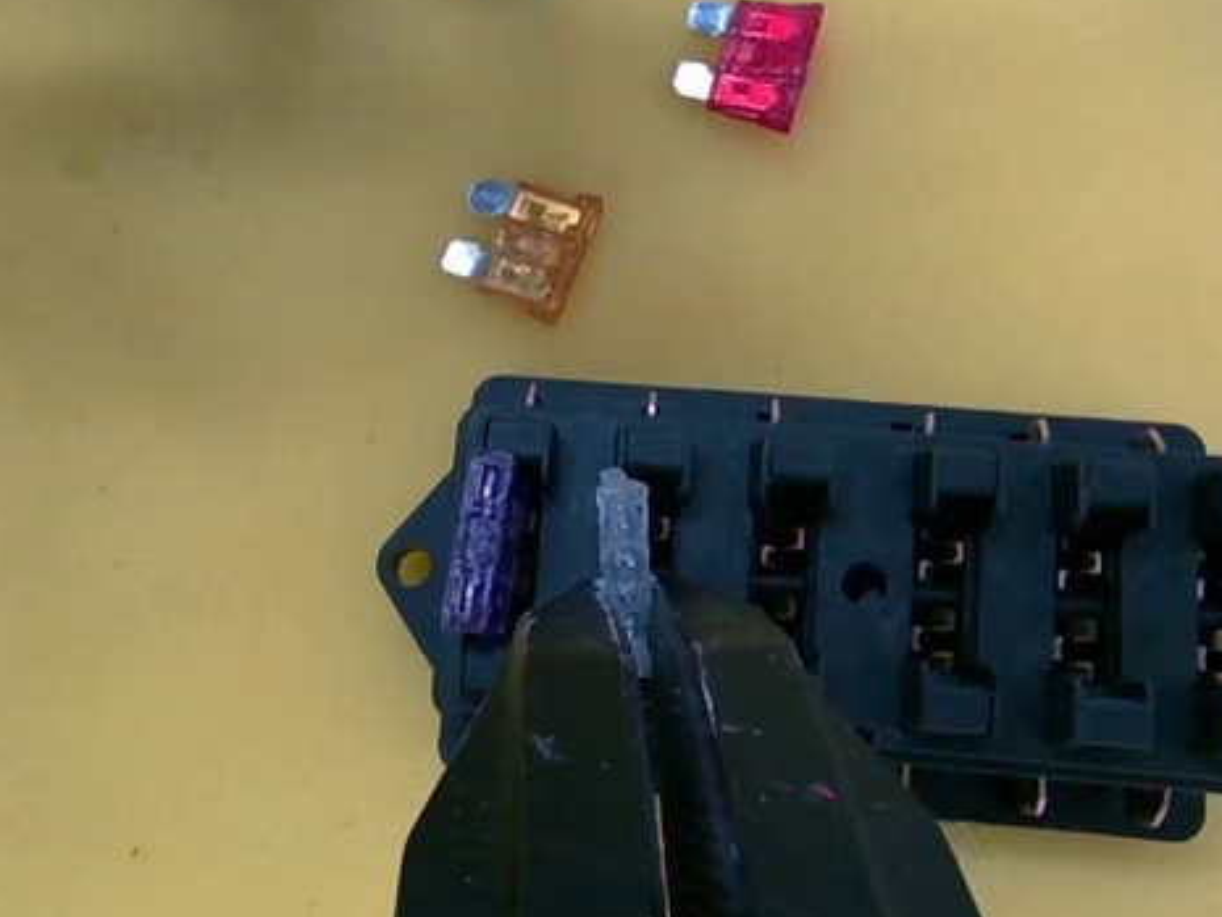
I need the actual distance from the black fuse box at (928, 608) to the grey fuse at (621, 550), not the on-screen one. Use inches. I'd say 1.7 inches.
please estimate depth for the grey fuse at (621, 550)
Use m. Approximately 0.103 metres.
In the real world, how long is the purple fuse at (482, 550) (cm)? 2.2 centimetres.
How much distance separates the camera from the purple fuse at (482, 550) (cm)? Around 12.1 centimetres.
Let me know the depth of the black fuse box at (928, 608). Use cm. Around 12.2 centimetres.
